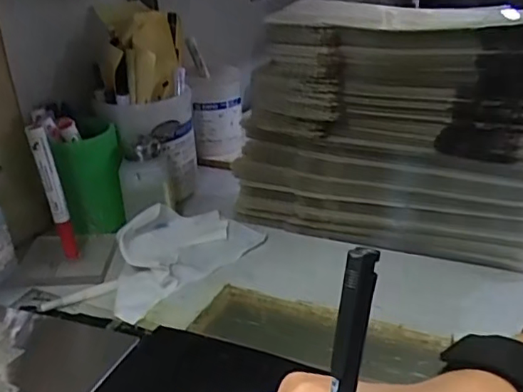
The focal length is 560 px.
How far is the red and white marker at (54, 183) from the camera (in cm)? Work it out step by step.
Edges: (33, 124), (75, 259)
Physical size across the view ≈ 14.0 cm
Size in the image = √((75 − 33)² + (259 − 124)²) = 141 px
Distance = focal length × physical size / size in the image = 560 × 14.0 / 141 = 55.6 cm
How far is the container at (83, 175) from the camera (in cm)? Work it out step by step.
Edges: (78, 118), (107, 233)
Physical size across the view ≈ 13.5 cm
Size in the image = √((107 − 78)² + (233 − 118)²) = 119 px
Distance = focal length × physical size / size in the image = 560 × 13.5 / 119 = 63.5 cm
